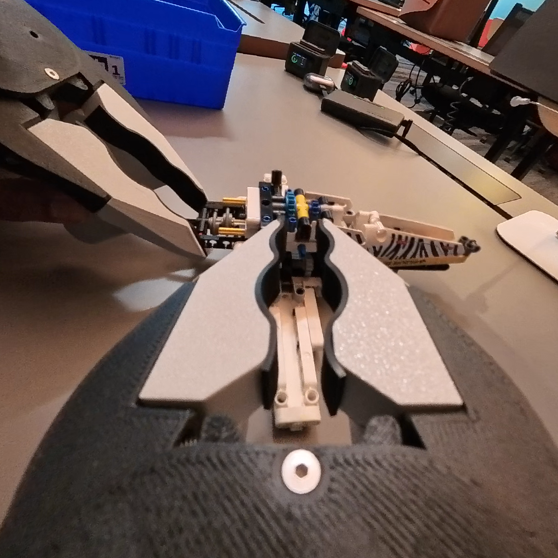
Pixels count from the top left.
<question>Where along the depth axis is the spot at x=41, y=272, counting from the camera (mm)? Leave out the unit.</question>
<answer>200</answer>
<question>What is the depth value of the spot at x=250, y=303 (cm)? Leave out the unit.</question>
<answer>8.9</answer>
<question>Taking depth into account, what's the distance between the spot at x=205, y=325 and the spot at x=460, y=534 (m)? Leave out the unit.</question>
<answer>0.062</answer>
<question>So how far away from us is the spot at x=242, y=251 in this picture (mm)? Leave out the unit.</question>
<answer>109</answer>
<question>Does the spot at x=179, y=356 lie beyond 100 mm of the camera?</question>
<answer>no</answer>
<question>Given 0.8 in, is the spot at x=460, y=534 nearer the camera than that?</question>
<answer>no</answer>
